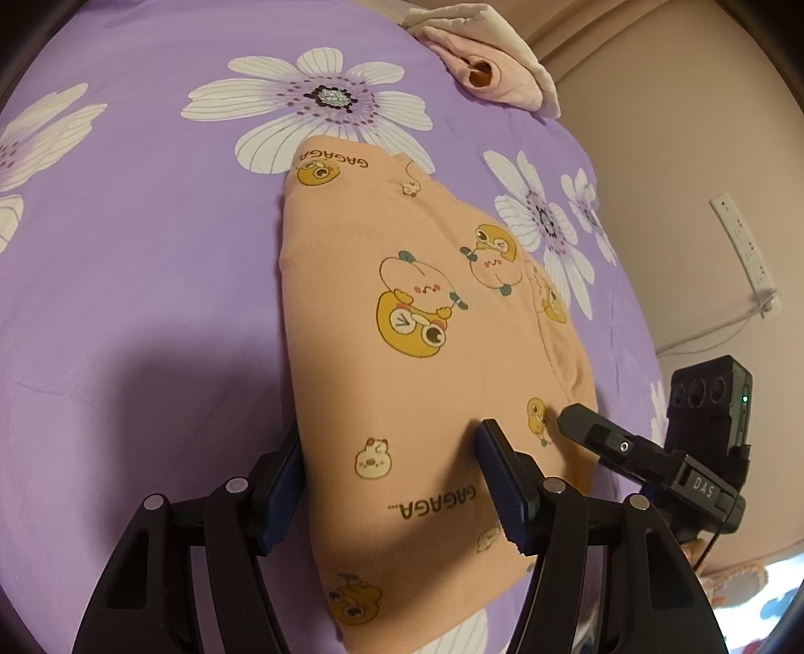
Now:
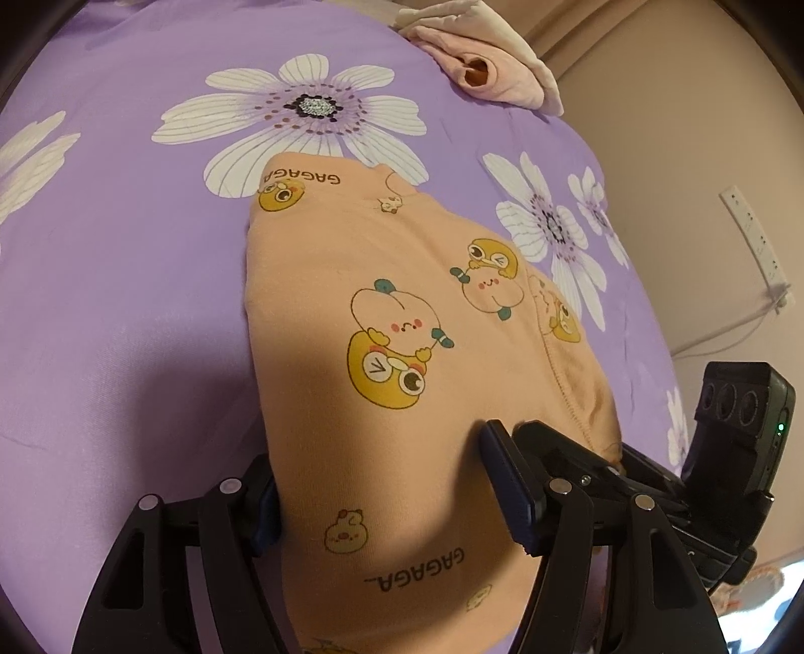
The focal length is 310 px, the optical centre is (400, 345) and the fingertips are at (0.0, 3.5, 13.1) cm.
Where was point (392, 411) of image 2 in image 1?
[416, 359]
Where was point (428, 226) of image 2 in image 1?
[441, 208]
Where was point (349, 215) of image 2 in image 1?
[377, 193]
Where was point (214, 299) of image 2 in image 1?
[248, 259]
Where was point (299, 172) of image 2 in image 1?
[333, 154]
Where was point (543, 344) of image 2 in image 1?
[537, 320]
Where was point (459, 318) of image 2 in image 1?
[469, 289]
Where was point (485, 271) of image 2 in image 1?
[489, 252]
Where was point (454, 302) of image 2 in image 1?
[464, 275]
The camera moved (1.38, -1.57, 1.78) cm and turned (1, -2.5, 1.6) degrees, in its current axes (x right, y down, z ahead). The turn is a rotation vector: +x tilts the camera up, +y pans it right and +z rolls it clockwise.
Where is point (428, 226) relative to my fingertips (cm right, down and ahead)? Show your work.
In image 1: (441, 208)
Lens distortion: small
Without the rotation = (441, 208) rotated by (-1, 2.5, -1.6) degrees = (451, 212)
Disparity in x = 451 - 428 = 23 px
Pixels from centre = 451 - 400 = 51 px
Depth = (focal length * move right - pixels from centre * move ahead) / disparity = (310 * 1.38 - 51 * 1.78) / 23 = (427.8 - 90.78) / 23 = 337.02 / 23 = 14.7 cm
Right of the camera ~ 1.4 cm
Down from the camera ~ -6.0 cm
Offset = (right, down, depth) - fingertips = (1.4, -6.0, 14.7) - (0.0, 3.5, 13.1) = (1.4, -9.5, 1.6) cm
Is that point where the fingertips would close? no
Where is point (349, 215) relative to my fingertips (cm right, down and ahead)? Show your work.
In image 1: (377, 193)
Lens distortion: small
Without the rotation = (377, 193) rotated by (-1, 2.5, -1.6) degrees = (387, 201)
Disparity in x = 387 - 349 = 38 px
Pixels from centre = 387 - 400 = -13 px
Depth = (focal length * move right - pixels from centre * move ahead) / disparity = (310 * 1.38 - (-13) * 1.78) / 38 = (427.8 - (-23.14)) / 38 = 450.94 / 38 = 11.9 cm
Right of the camera ~ -2.1 cm
Down from the camera ~ -5.3 cm
Offset = (right, down, depth) - fingertips = (-2.1, -5.3, 11.9) - (0.0, 3.5, 13.1) = (-2.1, -8.8, -1.2) cm
Is that point where the fingertips would close? no
